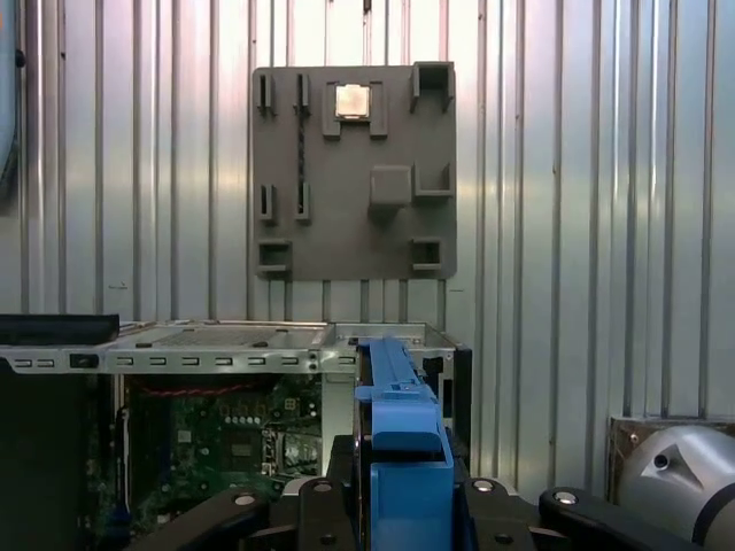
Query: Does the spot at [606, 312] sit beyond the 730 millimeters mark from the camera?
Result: No
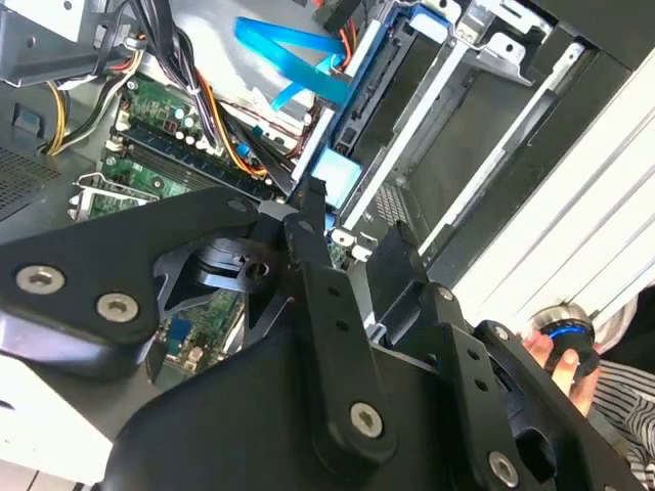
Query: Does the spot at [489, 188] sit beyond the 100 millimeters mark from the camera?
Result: Yes
